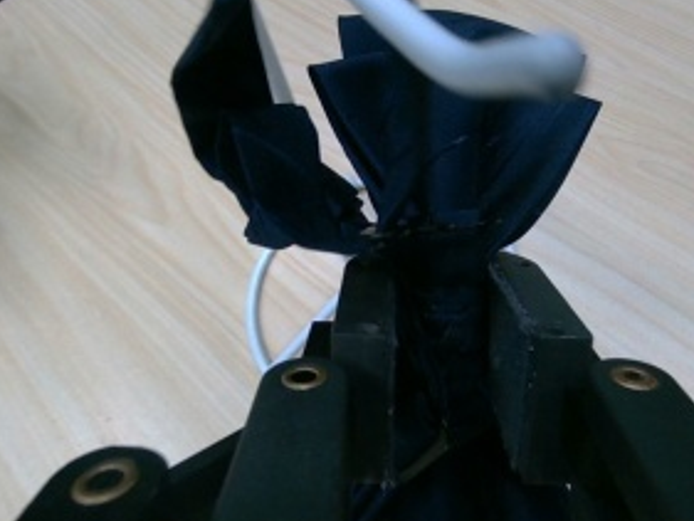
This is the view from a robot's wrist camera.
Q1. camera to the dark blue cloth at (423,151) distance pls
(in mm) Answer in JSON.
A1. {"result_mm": 86}

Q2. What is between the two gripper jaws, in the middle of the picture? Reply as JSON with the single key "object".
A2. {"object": "dark blue fabric"}

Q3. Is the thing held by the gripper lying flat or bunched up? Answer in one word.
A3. Bunched

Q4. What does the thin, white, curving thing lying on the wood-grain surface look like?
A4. It looks like a white cable or cord.

